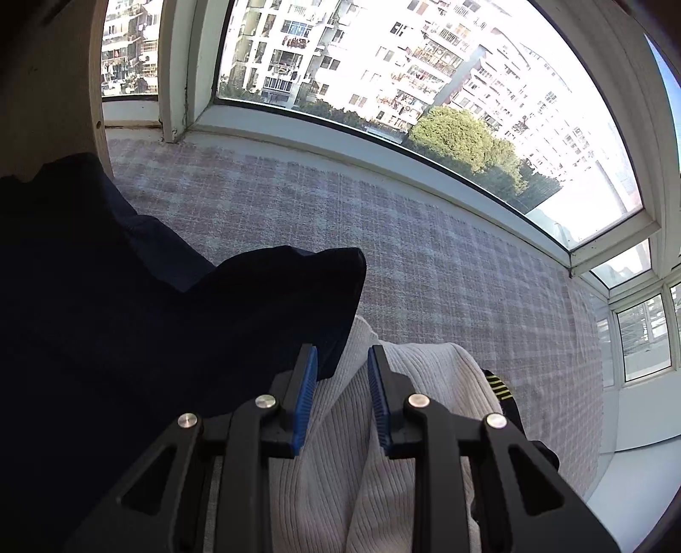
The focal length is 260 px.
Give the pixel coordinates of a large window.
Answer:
(425, 84)

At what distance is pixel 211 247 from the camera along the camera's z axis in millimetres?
203

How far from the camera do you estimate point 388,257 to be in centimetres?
27.4

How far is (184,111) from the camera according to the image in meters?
0.21

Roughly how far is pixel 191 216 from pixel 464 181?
1.419ft

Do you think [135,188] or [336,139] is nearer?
[135,188]

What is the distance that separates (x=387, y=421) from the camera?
0.07 meters

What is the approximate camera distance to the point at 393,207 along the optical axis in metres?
0.31

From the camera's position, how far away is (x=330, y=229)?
25.7 cm

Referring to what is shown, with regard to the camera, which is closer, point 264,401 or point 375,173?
point 264,401

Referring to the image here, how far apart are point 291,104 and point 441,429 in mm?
397

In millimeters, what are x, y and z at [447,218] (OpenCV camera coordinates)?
(152, -94, 346)

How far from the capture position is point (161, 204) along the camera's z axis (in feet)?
0.65

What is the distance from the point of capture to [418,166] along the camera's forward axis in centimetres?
36.3

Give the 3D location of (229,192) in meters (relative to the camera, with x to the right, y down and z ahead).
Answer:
(-0.109, -0.090, 0.228)

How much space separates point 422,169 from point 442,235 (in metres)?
0.12

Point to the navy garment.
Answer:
[128, 340]

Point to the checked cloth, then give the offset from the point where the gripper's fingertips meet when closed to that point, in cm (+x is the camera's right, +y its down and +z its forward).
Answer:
[425, 254], offset (9.9, -7.1, 17.0)

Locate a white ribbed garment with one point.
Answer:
[341,468]

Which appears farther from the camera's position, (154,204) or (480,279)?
(480,279)

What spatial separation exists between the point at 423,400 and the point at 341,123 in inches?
15.00
